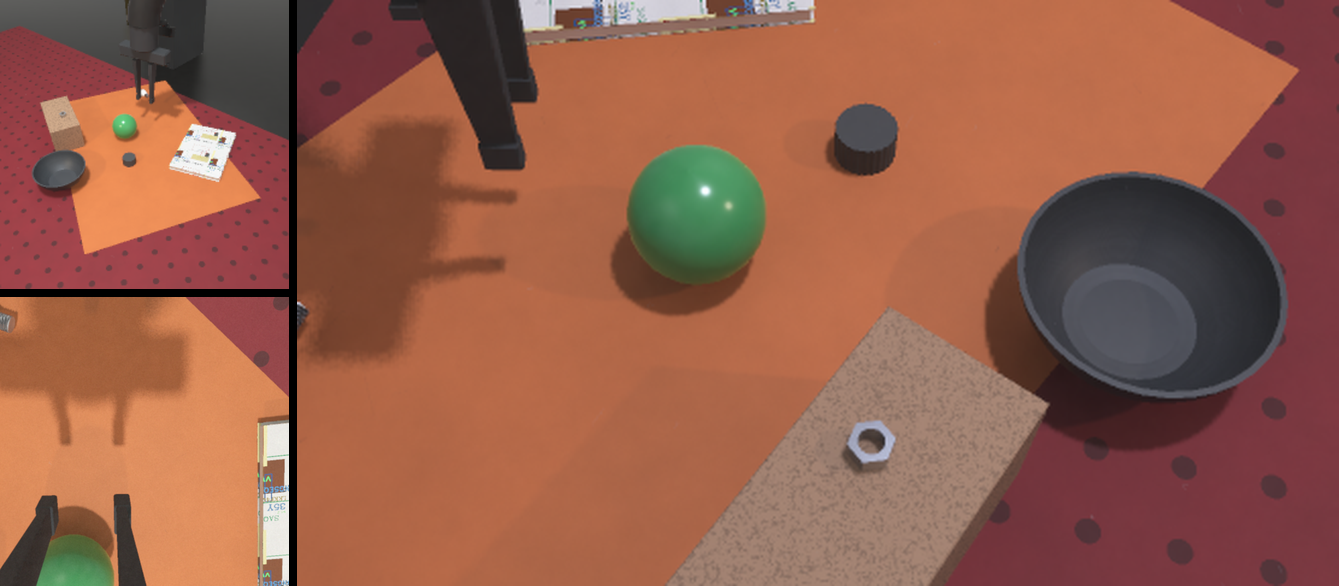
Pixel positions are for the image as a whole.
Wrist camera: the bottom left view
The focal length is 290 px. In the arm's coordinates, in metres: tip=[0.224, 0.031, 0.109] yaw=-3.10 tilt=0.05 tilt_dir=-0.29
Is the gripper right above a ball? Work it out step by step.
Ball: at (76, 563)
Going straight down, the gripper lands at: (97, 465)
Error right in the image: about -0.011 m
Error up in the image: about -0.054 m
Image right, in the arm's axes = (cos(yaw), sin(yaw)) = (cos(-3.10), sin(-3.10)) = (-0.999, -0.042)
Image up, in the arm's axes = (-sin(yaw), cos(yaw)) = (0.042, -0.999)
Move = error right * image right + error up * image up = -0.011 * (-0.999, -0.042) + (-0.054) * (0.042, -0.999) = (0.009, 0.054) m
New position = tip + move = (0.224, 0.031) + (0.009, 0.054) = (0.233, 0.085) m
Length of the move = sqrt(0.009^2 + 0.054^2) = 0.055 m
Lined up (within 0.02 m)? 0.055 >= 0.02, so no
